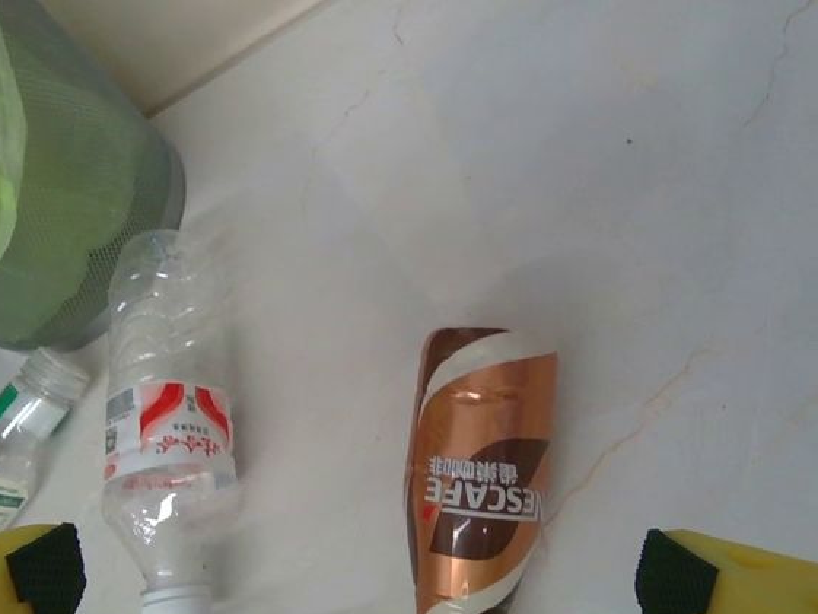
Looking from the camera, should the label 'the brown Nescafe bottle seen at (481, 422) is on the right of the white cap seen at (181, 608)' be rejected?
Answer:
no
Suppose the robot is aiming for the brown Nescafe bottle seen at (481, 422) but is positioned above the white cap seen at (181, 608) by mistake. To fix this, should it move right or left?
Answer:
right
In OpenGL-style texture coordinates with v = 0 at the bottom of the image, which has the greater v, the white cap seen at (181, 608) or the brown Nescafe bottle seen at (481, 422)?
Answer:
the brown Nescafe bottle
